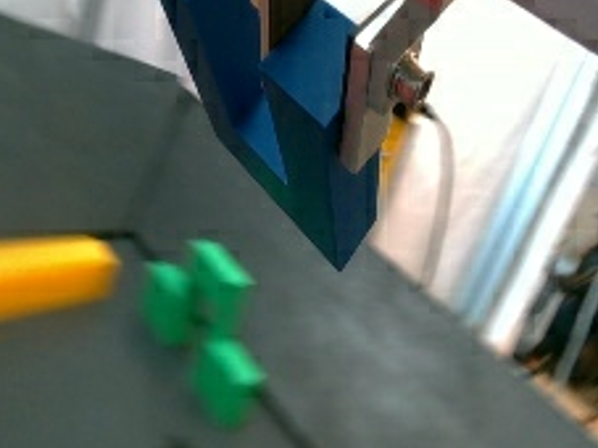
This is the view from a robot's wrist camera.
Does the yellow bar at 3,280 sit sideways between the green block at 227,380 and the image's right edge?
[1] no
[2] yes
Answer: 1
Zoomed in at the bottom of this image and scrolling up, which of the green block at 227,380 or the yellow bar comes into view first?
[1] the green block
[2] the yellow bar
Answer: 1
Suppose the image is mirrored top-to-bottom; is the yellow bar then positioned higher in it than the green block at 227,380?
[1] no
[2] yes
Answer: 1
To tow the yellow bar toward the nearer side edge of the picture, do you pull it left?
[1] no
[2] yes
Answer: 2
